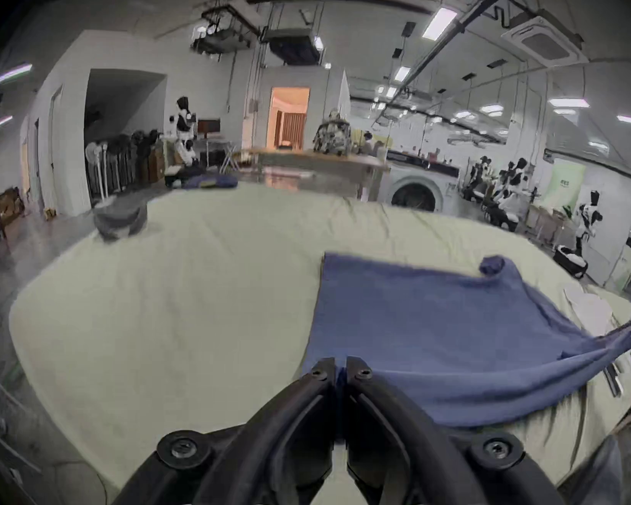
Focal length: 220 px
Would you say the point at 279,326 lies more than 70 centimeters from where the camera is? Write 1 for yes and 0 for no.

0

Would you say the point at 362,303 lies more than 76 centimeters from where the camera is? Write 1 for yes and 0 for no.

0

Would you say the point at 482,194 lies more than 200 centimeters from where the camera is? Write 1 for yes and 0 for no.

1

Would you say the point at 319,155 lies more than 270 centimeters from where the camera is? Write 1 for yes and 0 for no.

0

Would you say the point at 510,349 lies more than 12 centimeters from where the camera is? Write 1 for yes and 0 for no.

1

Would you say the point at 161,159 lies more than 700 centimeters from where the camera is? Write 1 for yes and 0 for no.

0

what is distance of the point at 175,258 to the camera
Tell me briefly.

In camera coordinates, the point at 175,258 has a depth of 41.6 centimeters.

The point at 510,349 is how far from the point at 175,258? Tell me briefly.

Taking depth into account, the point at 175,258 and the point at 510,349 are 70.3 centimeters apart.

